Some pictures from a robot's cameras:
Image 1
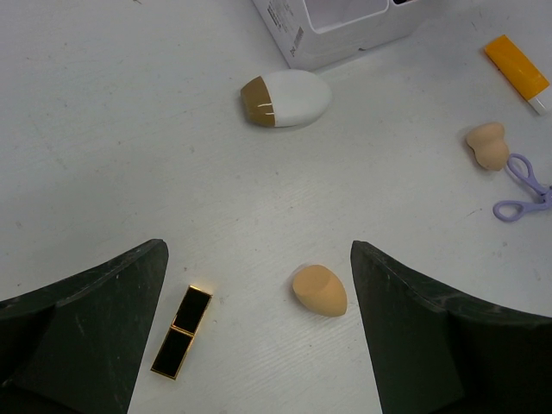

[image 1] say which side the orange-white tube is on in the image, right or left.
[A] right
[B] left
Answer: A
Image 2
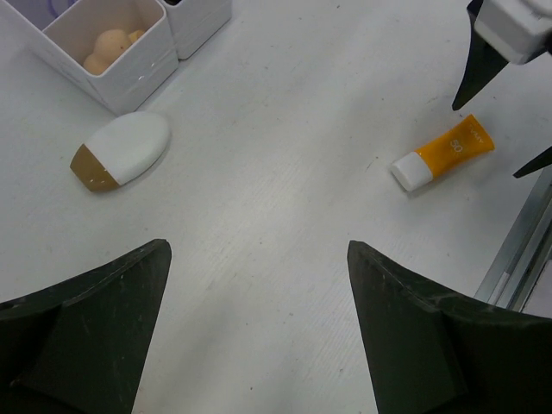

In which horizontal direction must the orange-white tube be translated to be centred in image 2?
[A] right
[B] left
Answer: B
